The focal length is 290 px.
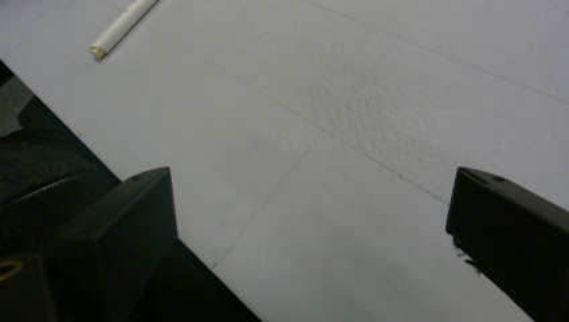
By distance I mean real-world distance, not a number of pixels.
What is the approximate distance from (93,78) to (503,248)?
0.296m

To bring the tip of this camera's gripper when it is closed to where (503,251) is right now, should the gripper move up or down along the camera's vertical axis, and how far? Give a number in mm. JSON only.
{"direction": "down", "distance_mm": 17}

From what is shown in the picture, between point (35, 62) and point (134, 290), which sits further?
point (35, 62)

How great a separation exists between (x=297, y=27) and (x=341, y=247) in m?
0.171

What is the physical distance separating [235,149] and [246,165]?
0.049 ft

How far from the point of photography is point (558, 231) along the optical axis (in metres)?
0.062

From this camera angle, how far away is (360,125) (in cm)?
18.8

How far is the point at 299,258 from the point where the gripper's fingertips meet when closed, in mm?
69

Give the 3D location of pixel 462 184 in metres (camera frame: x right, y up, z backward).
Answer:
(0.055, -0.007, -0.089)

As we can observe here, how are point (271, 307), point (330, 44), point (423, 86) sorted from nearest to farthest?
point (271, 307)
point (423, 86)
point (330, 44)

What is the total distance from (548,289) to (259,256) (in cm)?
12.7

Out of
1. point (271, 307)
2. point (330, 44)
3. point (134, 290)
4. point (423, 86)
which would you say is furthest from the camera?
point (330, 44)

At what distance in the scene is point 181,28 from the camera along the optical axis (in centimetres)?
25.5

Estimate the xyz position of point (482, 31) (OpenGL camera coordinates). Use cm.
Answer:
(13.8, 9.0, -20.1)

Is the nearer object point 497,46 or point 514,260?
point 514,260

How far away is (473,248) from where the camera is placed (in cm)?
8.7

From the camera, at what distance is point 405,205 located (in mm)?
164

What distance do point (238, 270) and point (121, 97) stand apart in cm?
16.9

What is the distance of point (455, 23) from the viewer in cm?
20.7

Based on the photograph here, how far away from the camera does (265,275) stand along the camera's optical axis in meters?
0.162

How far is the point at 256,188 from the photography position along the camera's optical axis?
183mm

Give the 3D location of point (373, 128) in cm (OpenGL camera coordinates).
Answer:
(5.7, 2.1, -18.6)

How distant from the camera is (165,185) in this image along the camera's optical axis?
87mm

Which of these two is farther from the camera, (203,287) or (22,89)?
(22,89)

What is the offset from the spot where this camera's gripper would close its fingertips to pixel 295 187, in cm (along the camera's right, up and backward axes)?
(-0.2, -1.0, -6.7)

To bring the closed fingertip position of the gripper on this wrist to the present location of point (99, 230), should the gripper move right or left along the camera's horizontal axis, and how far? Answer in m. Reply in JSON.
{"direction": "left", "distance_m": 0.045}

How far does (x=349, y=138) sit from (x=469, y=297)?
10.4 cm
